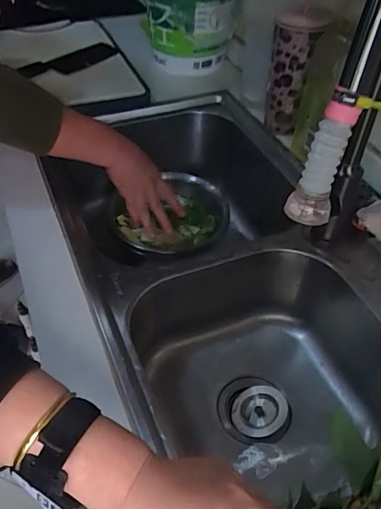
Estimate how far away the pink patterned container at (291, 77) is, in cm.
78.7
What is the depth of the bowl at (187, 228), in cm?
86.3
